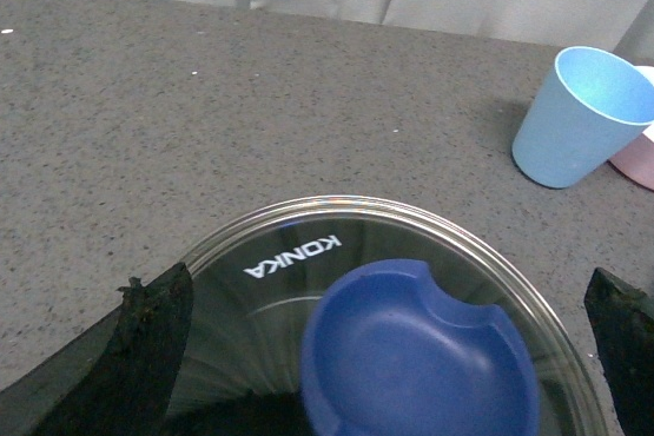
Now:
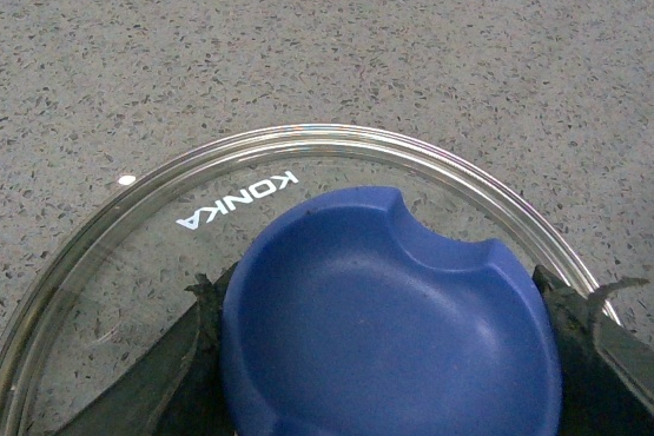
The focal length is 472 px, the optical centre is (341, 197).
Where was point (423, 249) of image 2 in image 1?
moved
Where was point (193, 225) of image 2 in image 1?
moved
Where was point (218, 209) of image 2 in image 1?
moved
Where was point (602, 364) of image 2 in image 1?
on the gripper
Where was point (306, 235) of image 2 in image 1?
moved
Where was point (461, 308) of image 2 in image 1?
moved
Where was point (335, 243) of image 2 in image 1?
moved
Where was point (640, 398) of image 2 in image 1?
on the gripper
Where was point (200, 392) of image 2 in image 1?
on the gripper
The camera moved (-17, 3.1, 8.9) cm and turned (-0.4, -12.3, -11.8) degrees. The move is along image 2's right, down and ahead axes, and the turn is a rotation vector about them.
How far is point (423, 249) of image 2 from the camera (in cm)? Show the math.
Match in image 1: it moved, so can't triangulate
Depth ~ 8.8 cm
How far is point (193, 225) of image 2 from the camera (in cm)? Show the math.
Match in image 1: it moved, so can't triangulate
Depth ~ 13.8 cm
